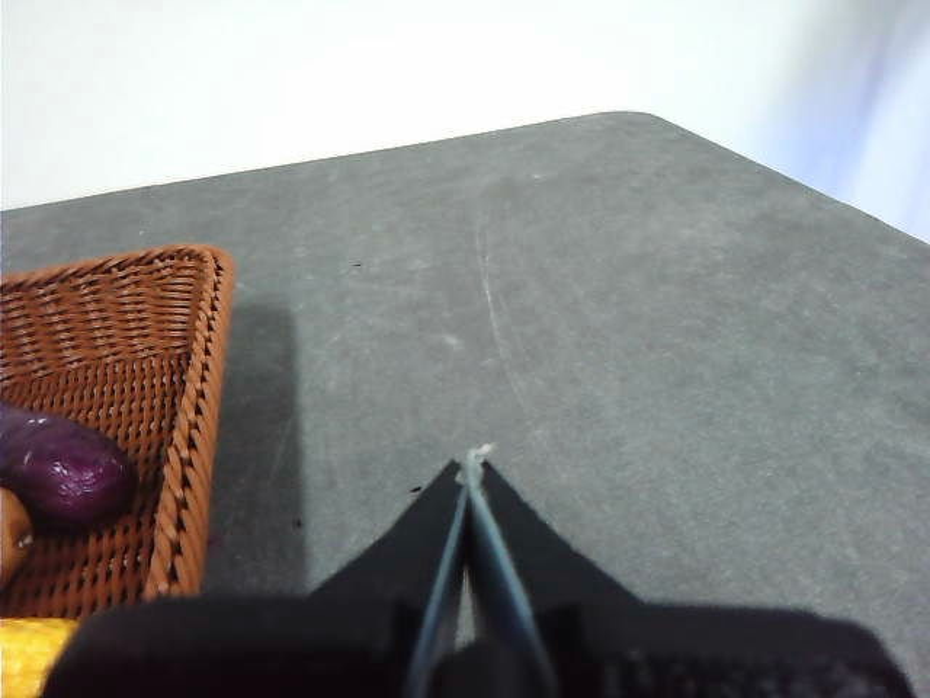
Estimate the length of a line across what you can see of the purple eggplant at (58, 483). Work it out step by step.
Actual span ~ 4.3 cm
Opposite edges: (47, 529), (74, 421)
Span in pixels = sqrt((74 - 47)**2 + (529 - 421)**2) = 111 px
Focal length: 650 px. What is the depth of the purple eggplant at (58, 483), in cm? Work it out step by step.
Distance from the camera = focal length * actual span / span in pixels = 650 * 4.3 / 111 = 25.2 cm
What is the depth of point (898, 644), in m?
0.22
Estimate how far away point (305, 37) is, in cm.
64.5
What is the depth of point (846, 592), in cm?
23.6
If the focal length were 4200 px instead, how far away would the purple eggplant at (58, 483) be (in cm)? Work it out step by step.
Distance from the camera = focal length * actual span / span in pixels = 4200 * 4.3 / 111 = 162.7 cm
